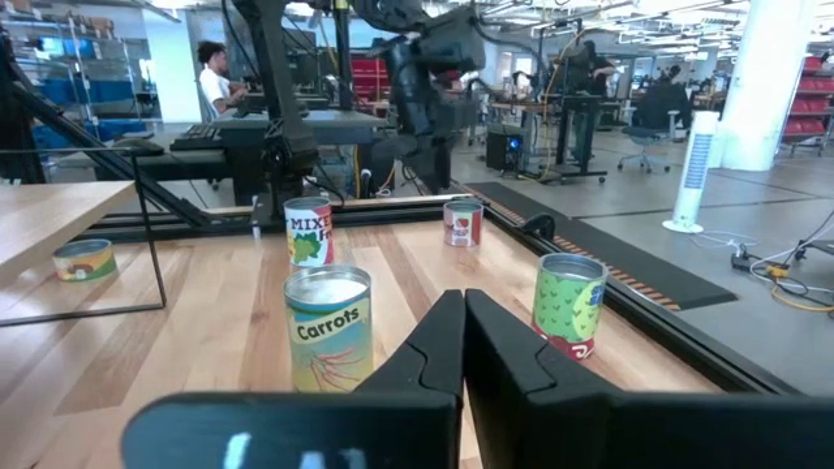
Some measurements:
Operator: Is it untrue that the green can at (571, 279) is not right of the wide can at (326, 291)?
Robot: Yes.
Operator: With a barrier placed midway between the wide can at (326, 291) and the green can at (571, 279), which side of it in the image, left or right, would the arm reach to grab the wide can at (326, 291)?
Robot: Left.
